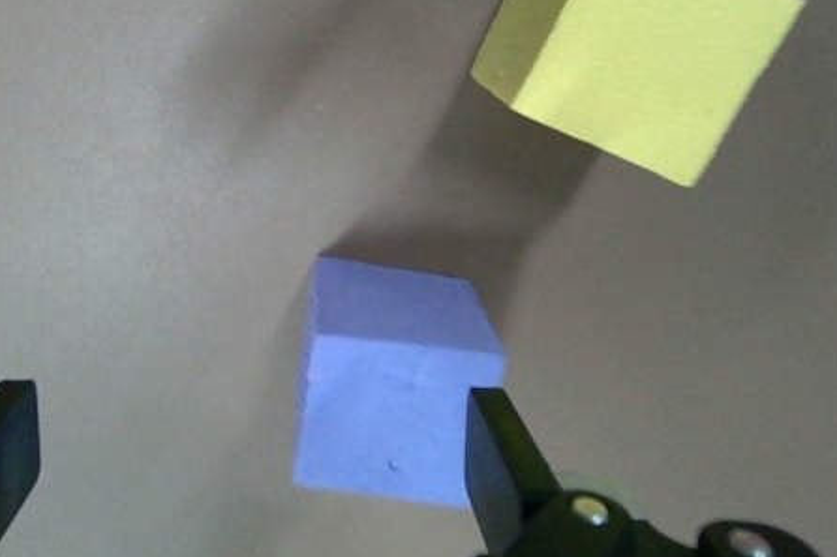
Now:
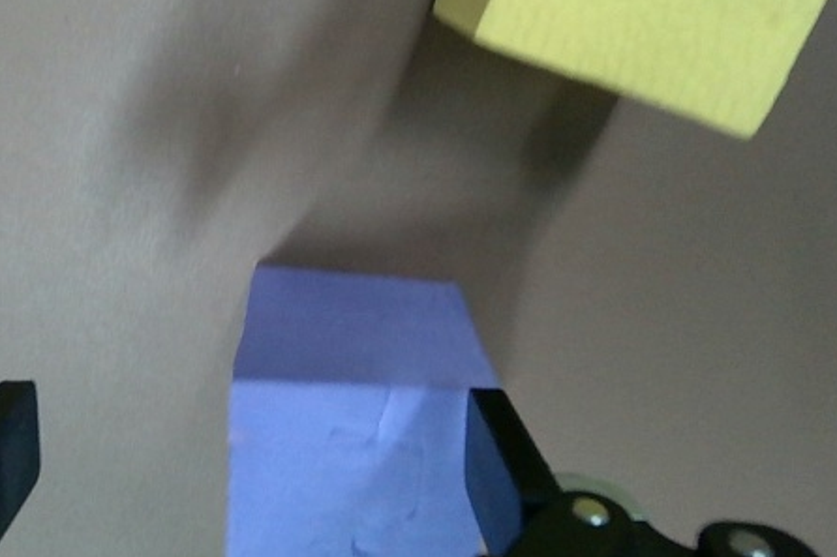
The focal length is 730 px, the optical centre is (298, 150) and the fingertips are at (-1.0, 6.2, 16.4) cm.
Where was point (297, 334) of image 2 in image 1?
[356, 306]
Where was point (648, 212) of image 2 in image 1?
[615, 237]
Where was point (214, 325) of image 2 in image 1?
[281, 298]
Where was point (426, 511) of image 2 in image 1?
[443, 441]
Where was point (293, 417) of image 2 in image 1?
[356, 363]
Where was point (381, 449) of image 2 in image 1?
[418, 391]
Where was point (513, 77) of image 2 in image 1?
[524, 128]
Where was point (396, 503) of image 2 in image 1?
[424, 433]
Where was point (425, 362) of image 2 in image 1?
[450, 333]
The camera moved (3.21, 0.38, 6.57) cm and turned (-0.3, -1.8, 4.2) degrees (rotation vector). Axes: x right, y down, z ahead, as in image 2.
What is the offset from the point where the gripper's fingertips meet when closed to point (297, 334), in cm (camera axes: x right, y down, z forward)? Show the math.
Match in image 1: (356, 306)
Lens distortion: small
Corrected for the turn = (356, 306) rotated by (0.3, 1.8, -4.2) degrees = (390, 297)
Parallax in x = 390 - 297 = 93 px
Pixels from centre = 390 - 298 = 92 px
Depth = (focal length * move right - pixels from centre * move ahead) / parallax = (730 * 3.21 - 92 * 6.57) / 93 = (2343.3 - 604.44) / 93 = 1738.86 / 93 = 18.7 cm
Right of the camera = (x - centre x) * depth / focal length = (297 - 298) * 18.7 / 730 = 0.0 cm
Down from the camera = (y - centre y) * depth / focal length = (334 - 150) * 18.7 / 730 = 4.7 cm
Offset = (right, down, depth) - fingertips = (0.0, 4.7, 18.7) - (-1.0, 6.2, 16.4) = (1.0, -1.5, 2.3) cm
Would the fingertips close on that exact spot? no
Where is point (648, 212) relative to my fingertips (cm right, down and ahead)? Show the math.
Match in image 1: (615, 237)
Lens distortion: small
Corrected for the turn = (615, 237) rotated by (0.3, 1.8, -4.2) degrees = (648, 210)
Parallax in y = 210 - 212 = -2 px, too small to triangulate
Depth by eye ≈ 21.2 cm
Right of the camera = (x - centre x) * depth / focal length = (648 - 298) * 21.2 / 730 = 10.2 cm
Down from the camera = (y - centre y) * depth / focal length = (212 - 150) * 21.2 / 730 = 1.8 cm
Offset = (right, down, depth) - fingertips = (10.2, 1.8, 21.2) - (-1.0, 6.2, 16.4) = (11.2, -4.4, 4.8) cm
Would the fingertips close on that exact spot? no
